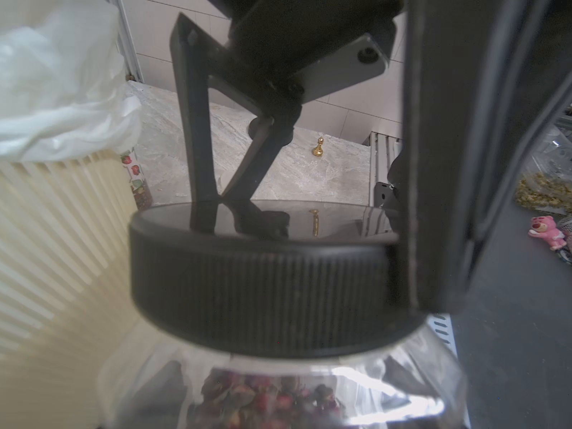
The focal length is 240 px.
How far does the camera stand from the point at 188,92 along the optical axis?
0.094 metres

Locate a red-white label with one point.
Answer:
(136,178)

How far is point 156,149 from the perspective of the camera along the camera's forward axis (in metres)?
0.508

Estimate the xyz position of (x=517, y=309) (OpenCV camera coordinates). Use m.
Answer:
(0.378, 0.145, 0.391)

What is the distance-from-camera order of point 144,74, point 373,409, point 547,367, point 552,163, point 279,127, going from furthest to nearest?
point 144,74
point 552,163
point 547,367
point 279,127
point 373,409

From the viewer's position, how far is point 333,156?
0.591m

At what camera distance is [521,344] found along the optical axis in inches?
13.92

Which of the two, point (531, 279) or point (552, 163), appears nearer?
point (531, 279)

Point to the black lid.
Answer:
[261,281]

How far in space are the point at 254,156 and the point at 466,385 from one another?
1.282ft

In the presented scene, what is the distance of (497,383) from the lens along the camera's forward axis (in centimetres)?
31.4

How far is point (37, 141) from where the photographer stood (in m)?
0.082

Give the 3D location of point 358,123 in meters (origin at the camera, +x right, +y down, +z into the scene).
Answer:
(0.203, -0.237, 0.687)

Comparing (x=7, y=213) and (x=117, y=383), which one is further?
(x=7, y=213)

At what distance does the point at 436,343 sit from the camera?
62 millimetres

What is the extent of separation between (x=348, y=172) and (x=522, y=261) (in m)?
0.364

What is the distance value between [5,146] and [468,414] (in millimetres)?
453

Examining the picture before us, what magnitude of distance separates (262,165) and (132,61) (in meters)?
0.809

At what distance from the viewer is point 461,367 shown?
0.321m
